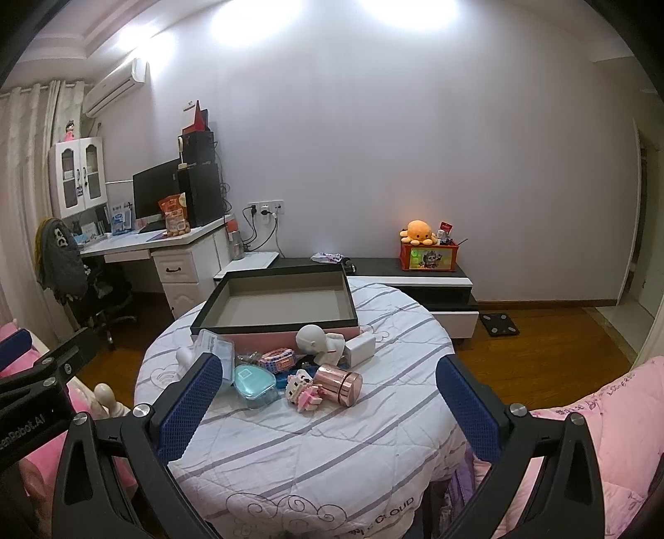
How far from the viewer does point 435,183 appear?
54.44 inches

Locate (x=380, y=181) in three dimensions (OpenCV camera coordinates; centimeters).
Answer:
(31.7, -61.8, 143.0)

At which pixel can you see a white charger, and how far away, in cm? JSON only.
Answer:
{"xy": [360, 349], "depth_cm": 37.1}

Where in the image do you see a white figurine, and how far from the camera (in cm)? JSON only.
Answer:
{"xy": [318, 342], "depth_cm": 34.8}

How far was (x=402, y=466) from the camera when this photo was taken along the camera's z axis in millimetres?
219

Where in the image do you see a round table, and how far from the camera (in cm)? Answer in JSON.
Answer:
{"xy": [332, 456], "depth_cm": 23.7}

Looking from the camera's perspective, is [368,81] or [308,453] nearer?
[308,453]

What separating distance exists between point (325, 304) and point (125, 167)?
227.6 cm

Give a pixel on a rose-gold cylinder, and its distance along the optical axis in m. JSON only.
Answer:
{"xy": [338, 384], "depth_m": 0.298}

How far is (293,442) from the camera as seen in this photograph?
0.842 feet

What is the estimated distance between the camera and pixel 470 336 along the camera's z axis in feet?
4.336

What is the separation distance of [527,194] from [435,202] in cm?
73.6

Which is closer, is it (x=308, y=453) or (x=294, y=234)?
(x=308, y=453)

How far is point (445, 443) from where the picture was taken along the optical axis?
0.242 meters

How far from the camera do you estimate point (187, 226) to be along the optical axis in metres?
1.222

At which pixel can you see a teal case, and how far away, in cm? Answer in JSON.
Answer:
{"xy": [254, 382], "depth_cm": 31.6}

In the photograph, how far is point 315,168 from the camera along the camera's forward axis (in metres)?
1.440

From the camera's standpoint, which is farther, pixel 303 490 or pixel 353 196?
pixel 353 196

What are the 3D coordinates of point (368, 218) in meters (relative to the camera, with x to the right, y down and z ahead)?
(0.253, -0.409, 1.539)

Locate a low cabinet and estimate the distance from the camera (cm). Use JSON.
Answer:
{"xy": [415, 274], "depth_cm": 137.2}

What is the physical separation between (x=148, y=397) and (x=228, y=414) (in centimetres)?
15.0

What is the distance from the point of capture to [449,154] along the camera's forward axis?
1.288m

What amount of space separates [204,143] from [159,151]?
24.36 inches
